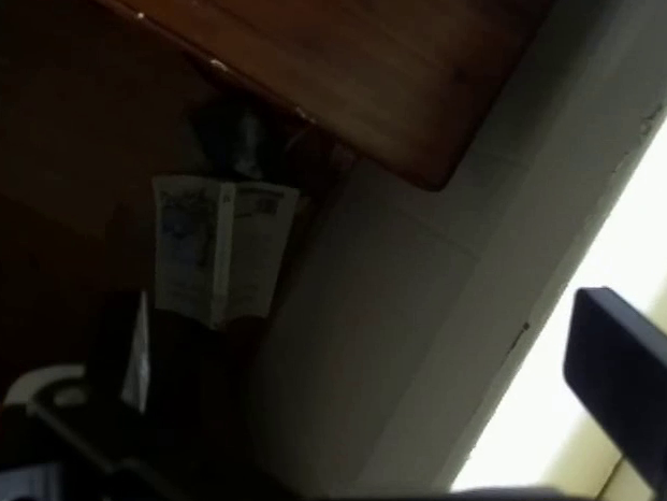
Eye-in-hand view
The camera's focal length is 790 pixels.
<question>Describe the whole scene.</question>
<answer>The scene is dark and tilted, with a glossy brown wooden corner at the top and an open book lying cover-up in the shadows below it. A pale wall runs diagonally across the right side, next to a very bright area. Dark shapes, some of them probably parts of the gripper, show at the right and bottom edges, and there is a white curved object at the lower left.</answer>
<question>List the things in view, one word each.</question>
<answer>Book, table, wall, gripper</answer>
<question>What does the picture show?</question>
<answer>A dim, tilted view of an open book lying cover-up near a pale wall, with the corner of a brown wooden surface above it.</answer>
<question>dist the book @ (226, 253) to the point at (146, 152)? Roughly is fine. Say it as you would aloud.</question>
<answer>eighteen centimetres</answer>
<question>Length of the straight line joining the point at (241, 173) and the point at (396, 166)? Roughly is fine. Say it as you would aloud.</question>
<answer>fifty-three centimetres</answer>
<question>What's the distance from my viewpoint to the point at (258, 131)? Roughly is fine. Say it as you would aloud.</question>
<answer>one hundred nine centimetres</answer>
<question>what is distance of the point at (241, 173) to the camera
Roughly is fine. Say it as you would aloud.</question>
<answer>one hundred ten centimetres</answer>
